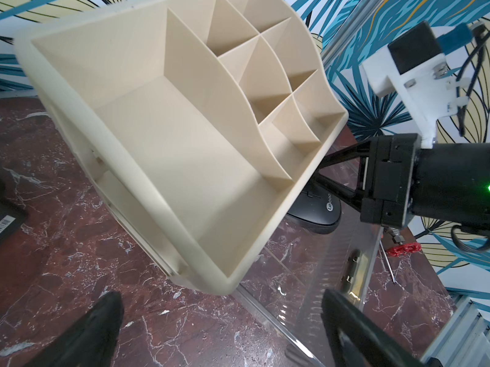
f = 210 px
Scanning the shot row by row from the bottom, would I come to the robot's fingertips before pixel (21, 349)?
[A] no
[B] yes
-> A
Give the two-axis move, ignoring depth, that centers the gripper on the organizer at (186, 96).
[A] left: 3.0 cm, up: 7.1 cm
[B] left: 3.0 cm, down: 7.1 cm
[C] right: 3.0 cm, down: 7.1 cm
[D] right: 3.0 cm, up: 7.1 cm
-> A
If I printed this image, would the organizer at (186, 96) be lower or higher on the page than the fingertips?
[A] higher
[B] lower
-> A
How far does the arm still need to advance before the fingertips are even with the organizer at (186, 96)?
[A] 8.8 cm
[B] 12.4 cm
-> B
